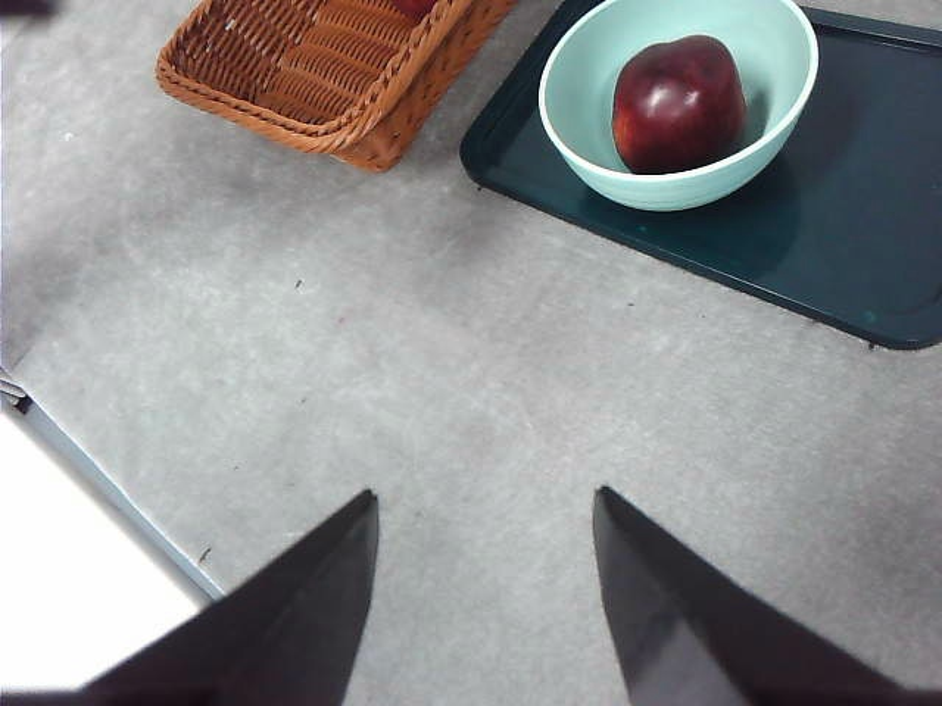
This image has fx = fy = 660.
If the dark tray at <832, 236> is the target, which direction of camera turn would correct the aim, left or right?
right
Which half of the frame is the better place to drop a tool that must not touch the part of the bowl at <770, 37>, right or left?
left
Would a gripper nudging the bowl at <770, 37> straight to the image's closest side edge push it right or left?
right
